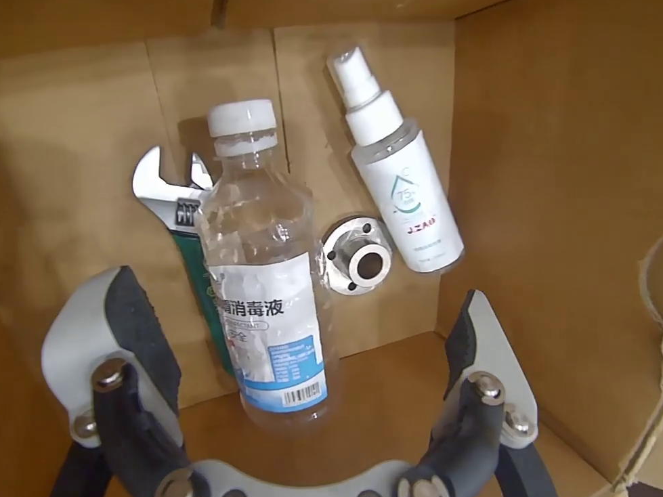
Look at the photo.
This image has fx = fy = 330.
The span of the bottle seen at [390, 154] from edge to edge is 38 millimeters.
End to end, the bottle seen at [390, 154] spans about 139 millimeters.
